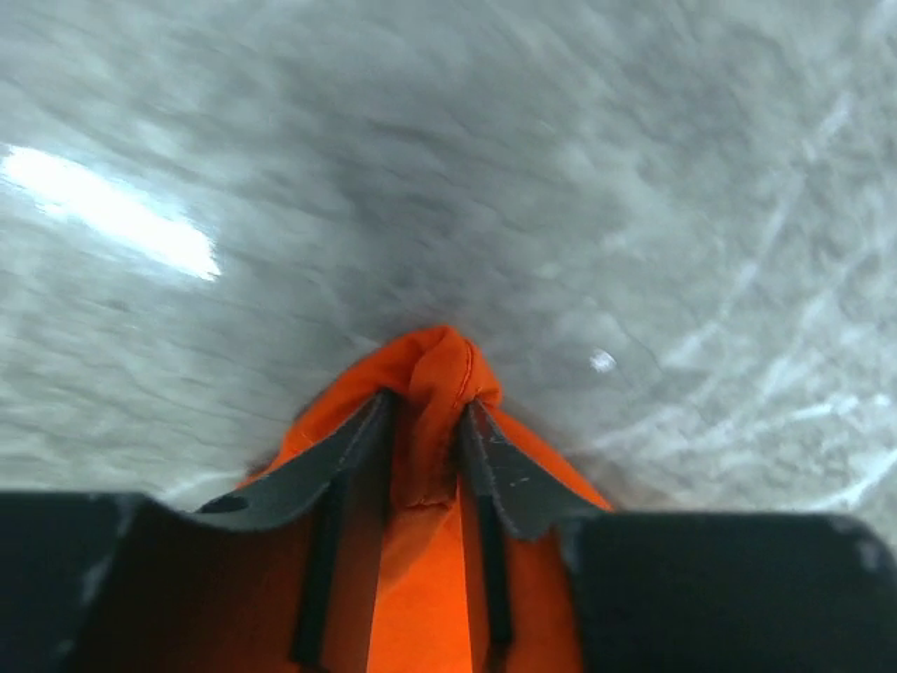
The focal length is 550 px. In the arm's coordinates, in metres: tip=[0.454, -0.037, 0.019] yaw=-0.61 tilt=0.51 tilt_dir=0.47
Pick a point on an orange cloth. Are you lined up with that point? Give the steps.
Orange cloth: at (435, 368)
Spot straight below the gripper: (424, 405)
Error right in the picture ≈ 0.001 m
Error up in the picture ≈ 0.014 m
Picture right, in the arm's axes = (cos(yaw), sin(yaw)) = (cos(-0.61), sin(-0.61)) = (0.820, -0.573)
Picture up, in the arm's axes = (-sin(yaw), cos(yaw)) = (0.573, 0.820)
Move = error right × picture right + error up × picture up = 0.001 × (0.820, -0.573) + 0.014 × (0.573, 0.820) = (0.009, 0.011) m
Goal = tip + move = (0.454, -0.037) + (0.009, 0.011) = (0.463, -0.026) m
Length of the move = √(0.009² + 0.011²) = 0.014 m
Lined up (within 0.02 m)? 0.014 < 0.02, so yes
